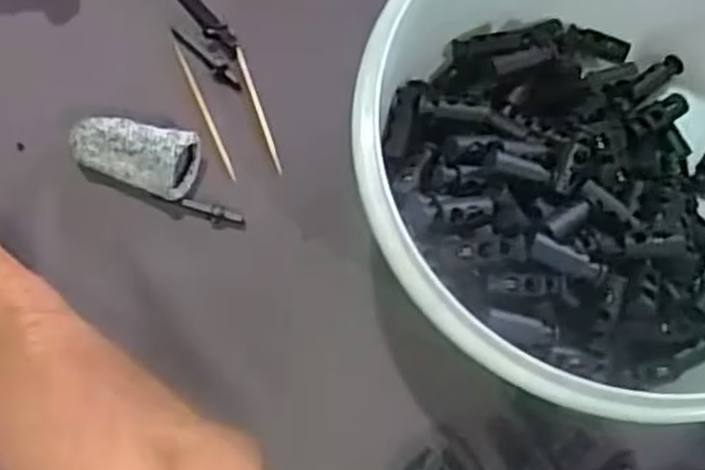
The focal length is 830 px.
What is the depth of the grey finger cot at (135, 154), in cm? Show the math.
Edges: (70, 144), (199, 169)
Physical size: about 4.9 cm
Size in the image = sqrt((199 - 70)^2 + (169 - 144)^2) = 131 px
Depth = focal length * physical size / size in the image = 830 * 4.9 / 131 = 31.0 cm
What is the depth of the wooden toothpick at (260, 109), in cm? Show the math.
Edges: (236, 46), (280, 174)
Physical size: about 5.2 cm
Size in the image = sqrt((280 - 236)^2 + (174 - 46)^2) = 135 px
Depth = focal length * physical size / size in the image = 830 * 5.2 / 135 = 32.0 cm
